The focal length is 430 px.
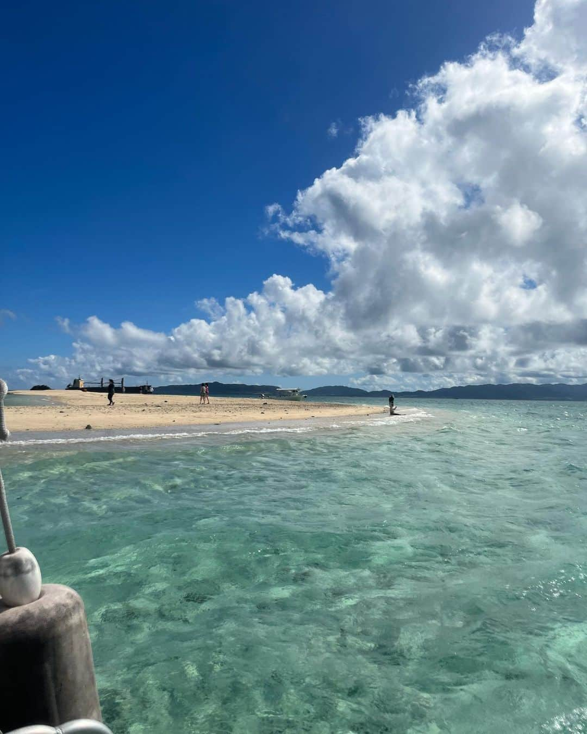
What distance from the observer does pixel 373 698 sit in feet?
16.4

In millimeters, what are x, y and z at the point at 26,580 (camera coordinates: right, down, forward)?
(-1961, 1570, 3160)

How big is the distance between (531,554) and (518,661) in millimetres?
4272

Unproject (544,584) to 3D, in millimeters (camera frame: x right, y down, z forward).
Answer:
(4620, 4009, 7930)

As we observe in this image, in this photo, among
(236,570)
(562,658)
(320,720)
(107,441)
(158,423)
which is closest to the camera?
(320,720)

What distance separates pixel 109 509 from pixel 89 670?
32.1 feet

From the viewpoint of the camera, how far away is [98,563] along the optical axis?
343 inches

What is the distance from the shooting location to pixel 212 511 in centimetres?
1227

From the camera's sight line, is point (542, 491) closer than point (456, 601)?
No

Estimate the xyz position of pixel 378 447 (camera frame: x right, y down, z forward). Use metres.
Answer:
(5.16, 4.86, 26.11)

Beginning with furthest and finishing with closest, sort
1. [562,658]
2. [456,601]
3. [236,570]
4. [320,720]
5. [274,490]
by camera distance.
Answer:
[274,490]
[236,570]
[456,601]
[562,658]
[320,720]

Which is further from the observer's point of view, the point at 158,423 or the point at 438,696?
the point at 158,423

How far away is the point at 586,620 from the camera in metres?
6.71

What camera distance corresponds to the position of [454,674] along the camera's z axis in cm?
542

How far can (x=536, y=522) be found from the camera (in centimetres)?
1174

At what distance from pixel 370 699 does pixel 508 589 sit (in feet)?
13.1

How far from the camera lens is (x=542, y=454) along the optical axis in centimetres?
2542

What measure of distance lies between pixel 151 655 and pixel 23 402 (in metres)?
66.3

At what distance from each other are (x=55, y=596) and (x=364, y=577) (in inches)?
246

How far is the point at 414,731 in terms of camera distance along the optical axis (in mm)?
4570

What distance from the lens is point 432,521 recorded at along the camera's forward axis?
11.6 m

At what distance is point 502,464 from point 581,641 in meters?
16.3

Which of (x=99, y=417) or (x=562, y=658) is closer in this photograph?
(x=562, y=658)
